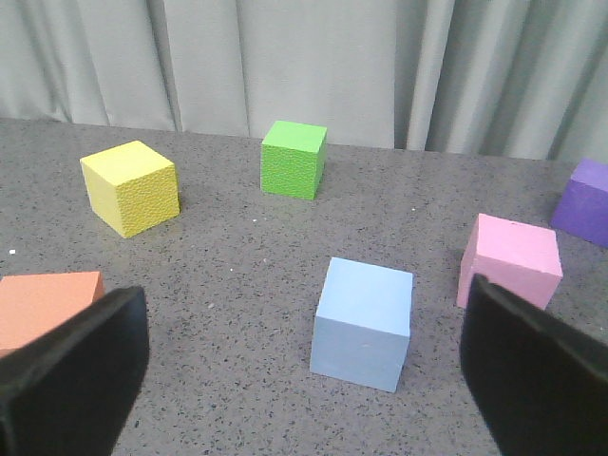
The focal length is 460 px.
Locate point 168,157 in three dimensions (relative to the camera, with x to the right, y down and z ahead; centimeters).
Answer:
(-16.6, -6.1, 57.1)

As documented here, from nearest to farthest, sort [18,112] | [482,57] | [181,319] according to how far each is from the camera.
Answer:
[181,319] < [482,57] < [18,112]

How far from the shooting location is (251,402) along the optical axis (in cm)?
31.4

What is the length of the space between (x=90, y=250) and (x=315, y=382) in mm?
239

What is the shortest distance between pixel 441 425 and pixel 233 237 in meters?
0.243

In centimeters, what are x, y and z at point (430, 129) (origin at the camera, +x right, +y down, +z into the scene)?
(17.4, -10.7, 64.6)

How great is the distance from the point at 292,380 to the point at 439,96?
440 mm

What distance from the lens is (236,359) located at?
1.115 feet

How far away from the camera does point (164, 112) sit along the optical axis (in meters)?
0.607

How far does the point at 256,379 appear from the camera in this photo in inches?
12.91

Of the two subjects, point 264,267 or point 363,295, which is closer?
point 363,295

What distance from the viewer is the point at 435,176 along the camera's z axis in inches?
22.75

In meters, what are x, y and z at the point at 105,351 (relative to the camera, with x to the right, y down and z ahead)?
(-0.034, 0.025, 0.081)

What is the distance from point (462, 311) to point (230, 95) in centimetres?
37.5

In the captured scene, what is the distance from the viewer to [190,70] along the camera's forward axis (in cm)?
56.5

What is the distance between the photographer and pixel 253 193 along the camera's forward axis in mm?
519

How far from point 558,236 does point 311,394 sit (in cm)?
32.6

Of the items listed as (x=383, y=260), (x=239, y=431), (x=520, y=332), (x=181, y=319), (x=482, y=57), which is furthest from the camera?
(x=482, y=57)

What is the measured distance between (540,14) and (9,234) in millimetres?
626

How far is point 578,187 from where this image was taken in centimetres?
46.8

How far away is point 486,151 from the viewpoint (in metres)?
0.664

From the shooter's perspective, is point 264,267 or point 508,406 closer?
point 508,406

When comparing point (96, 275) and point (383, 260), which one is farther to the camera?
point (383, 260)
